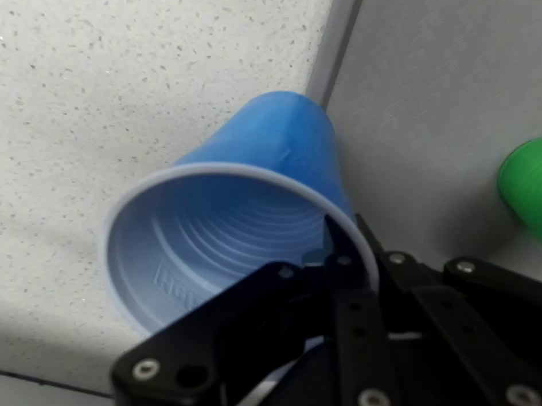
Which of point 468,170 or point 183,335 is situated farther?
point 468,170

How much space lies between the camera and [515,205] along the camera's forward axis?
305 millimetres

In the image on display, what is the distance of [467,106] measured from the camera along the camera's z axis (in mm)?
289

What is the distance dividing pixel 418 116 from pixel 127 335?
29.8 centimetres

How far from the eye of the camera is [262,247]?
20.5 cm

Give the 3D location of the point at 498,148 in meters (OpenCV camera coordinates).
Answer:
(0.168, -0.041, 0.309)

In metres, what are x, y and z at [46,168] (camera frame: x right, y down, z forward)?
(-0.150, -0.023, 0.280)

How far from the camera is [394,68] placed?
0.27 m

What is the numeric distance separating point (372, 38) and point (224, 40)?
9.1 centimetres

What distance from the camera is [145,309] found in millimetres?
155

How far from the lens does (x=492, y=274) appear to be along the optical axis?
0.12m

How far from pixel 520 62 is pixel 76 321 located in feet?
1.27

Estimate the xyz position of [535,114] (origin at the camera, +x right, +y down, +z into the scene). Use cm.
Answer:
(18.9, -6.3, 29.9)

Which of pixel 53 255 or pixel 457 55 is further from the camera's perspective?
pixel 53 255

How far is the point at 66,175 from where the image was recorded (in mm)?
284

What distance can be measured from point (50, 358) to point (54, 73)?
0.835ft

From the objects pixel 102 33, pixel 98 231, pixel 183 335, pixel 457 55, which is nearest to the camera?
pixel 183 335

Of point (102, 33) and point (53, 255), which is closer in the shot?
point (102, 33)

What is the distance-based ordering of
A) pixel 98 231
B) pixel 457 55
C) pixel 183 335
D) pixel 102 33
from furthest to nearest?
pixel 98 231, pixel 457 55, pixel 102 33, pixel 183 335

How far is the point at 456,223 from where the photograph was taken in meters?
0.34

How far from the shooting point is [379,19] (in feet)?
0.83

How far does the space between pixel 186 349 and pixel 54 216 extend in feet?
0.82

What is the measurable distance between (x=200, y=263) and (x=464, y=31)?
21.8 centimetres
